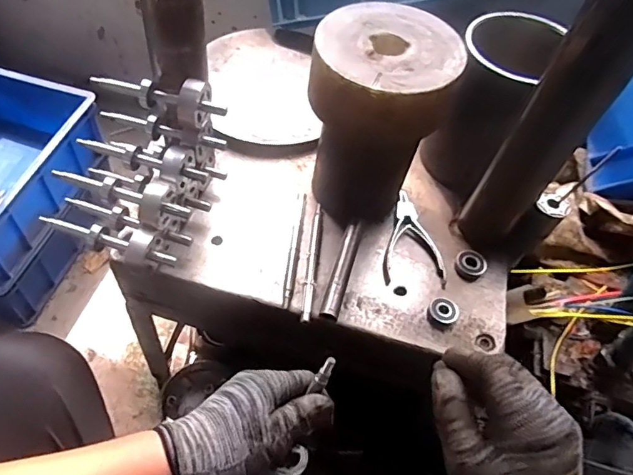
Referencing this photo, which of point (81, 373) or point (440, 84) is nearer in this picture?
point (440, 84)

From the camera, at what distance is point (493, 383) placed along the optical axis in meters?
0.353

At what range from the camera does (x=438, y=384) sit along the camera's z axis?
0.373 m

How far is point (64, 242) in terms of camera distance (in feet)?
3.258

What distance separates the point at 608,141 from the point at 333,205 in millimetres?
477

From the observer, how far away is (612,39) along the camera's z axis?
42.3 centimetres

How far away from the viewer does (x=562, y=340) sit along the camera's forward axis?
68.4 centimetres

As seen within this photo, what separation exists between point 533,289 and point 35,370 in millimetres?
614

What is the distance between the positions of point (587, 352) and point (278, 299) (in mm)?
404

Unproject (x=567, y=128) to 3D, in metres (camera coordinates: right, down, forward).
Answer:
(0.229, -0.102, 0.488)

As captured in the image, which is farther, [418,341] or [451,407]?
[418,341]

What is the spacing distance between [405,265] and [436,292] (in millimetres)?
47

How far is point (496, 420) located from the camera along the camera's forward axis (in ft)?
1.134

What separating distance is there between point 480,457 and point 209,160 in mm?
446

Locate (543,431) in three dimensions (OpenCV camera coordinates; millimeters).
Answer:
(142, 123, 338)

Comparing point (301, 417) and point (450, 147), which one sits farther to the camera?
point (450, 147)

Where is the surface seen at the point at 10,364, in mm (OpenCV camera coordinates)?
(-293, 121, 453)

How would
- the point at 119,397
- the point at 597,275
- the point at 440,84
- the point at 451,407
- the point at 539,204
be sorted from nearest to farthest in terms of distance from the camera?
the point at 451,407
the point at 440,84
the point at 539,204
the point at 597,275
the point at 119,397

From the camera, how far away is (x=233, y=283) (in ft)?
1.869

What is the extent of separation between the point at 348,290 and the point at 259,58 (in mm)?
411

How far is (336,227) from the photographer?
0.632 meters

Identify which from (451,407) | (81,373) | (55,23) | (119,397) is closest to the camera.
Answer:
(451,407)

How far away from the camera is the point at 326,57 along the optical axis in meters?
0.476
